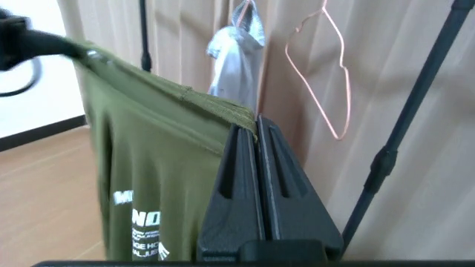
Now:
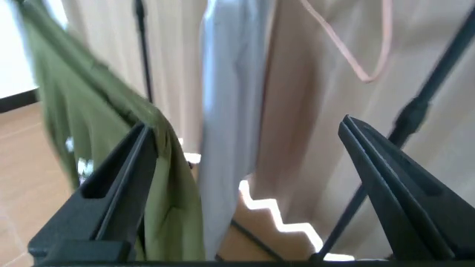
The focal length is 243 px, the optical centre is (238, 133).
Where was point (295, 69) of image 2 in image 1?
[285, 114]
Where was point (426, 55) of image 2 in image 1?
[396, 104]
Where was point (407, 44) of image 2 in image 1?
[379, 94]
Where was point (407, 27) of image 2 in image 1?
[378, 81]
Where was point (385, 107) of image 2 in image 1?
[367, 147]
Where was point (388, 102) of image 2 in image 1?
[369, 143]
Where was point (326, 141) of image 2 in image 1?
[318, 179]
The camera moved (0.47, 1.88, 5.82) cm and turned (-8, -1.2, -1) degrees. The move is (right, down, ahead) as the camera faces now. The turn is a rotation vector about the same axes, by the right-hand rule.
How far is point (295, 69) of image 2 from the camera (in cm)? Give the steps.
Same point in image 1: (285, 114)
Lens distortion: small
Without the rotation = (285, 114) rotated by (8, 1.2, 1) degrees = (292, 80)
Shift in y = 80 − 69 = 11 px
Pixels from centre = 80 − 133 = -53 px
Depth = (focal length × move down − pixels from centre × move ahead) / shift = (243 × 1.88 − (-53) × 5.82) / 11 = (456.84 − (-308.46)) / 11 = 765.3 / 11 = 69.6 cm
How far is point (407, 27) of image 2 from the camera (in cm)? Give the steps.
Same point in image 1: (378, 81)
Lens distortion: small
Without the rotation = (378, 81) rotated by (8, 1.2, 1) degrees = (392, 46)
Shift in y = 46 − 27 = 19 px
Pixels from centre = 46 − 133 = -87 px
Depth = (focal length × move down − pixels from centre × move ahead) / shift = (243 × 1.88 − (-87) × 5.82) / 19 = (456.84 − (-506.34)) / 19 = 963.18 / 19 = 50.7 cm
